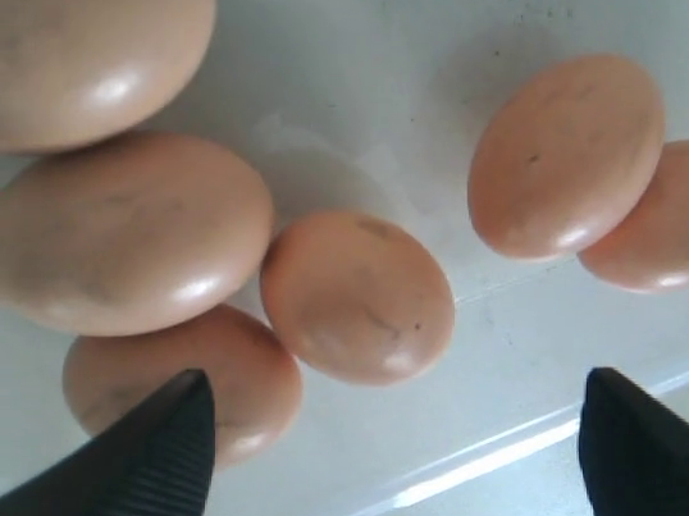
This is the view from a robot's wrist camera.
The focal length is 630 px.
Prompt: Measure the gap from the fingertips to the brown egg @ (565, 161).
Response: 72 millimeters

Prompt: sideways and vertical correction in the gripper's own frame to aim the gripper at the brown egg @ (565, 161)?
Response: right 39 millimeters / up 37 millimeters

